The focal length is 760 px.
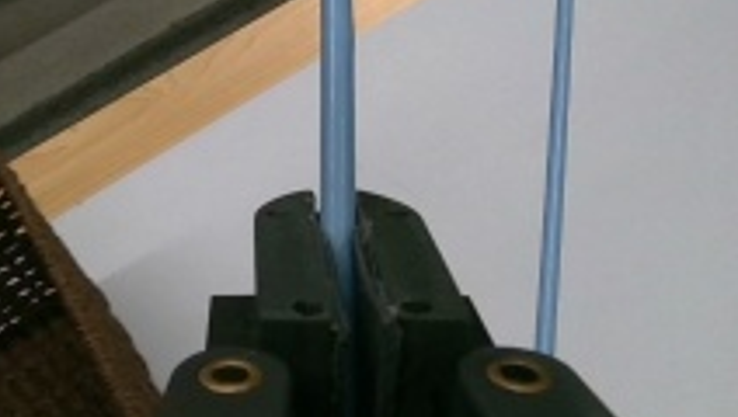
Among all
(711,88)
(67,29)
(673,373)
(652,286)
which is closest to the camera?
(673,373)

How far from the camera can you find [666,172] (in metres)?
0.43

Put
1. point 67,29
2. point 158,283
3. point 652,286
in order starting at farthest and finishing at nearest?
point 67,29
point 158,283
point 652,286

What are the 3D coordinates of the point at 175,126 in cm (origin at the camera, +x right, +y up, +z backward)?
(-13.6, 5.7, -51.6)

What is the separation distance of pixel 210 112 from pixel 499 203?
0.21 m

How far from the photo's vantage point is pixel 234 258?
16.62 inches

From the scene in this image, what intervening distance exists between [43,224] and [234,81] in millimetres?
255

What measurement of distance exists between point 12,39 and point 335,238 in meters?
1.69

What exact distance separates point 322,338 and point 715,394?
1.048 ft

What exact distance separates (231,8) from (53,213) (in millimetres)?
1122

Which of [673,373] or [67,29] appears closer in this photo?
[673,373]

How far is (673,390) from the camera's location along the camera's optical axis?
353 mm

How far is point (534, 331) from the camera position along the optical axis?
377 mm

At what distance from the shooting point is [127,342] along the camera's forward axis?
1.168 feet

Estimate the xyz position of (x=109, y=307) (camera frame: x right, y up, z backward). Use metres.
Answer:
(-0.146, -0.056, -0.409)

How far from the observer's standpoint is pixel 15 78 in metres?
1.47

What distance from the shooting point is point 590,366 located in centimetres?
36.3

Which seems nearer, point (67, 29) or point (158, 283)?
point (158, 283)

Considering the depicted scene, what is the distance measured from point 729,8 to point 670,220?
169 mm

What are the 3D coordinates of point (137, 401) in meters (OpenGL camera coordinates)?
(-0.081, -0.067, -0.253)

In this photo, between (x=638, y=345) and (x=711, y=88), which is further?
(x=711, y=88)

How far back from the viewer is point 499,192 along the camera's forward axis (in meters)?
0.43

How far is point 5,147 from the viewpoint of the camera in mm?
1352
